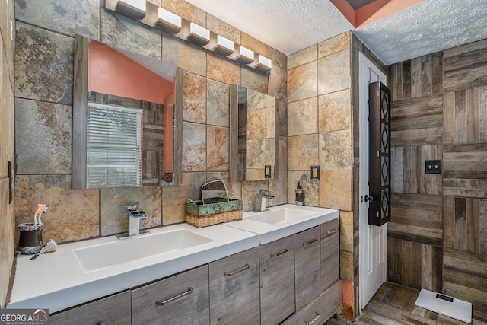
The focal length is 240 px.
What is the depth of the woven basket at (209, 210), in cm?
157.9
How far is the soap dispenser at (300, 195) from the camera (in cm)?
229.3
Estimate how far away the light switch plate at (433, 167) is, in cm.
240.3
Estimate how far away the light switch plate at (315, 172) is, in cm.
221.1
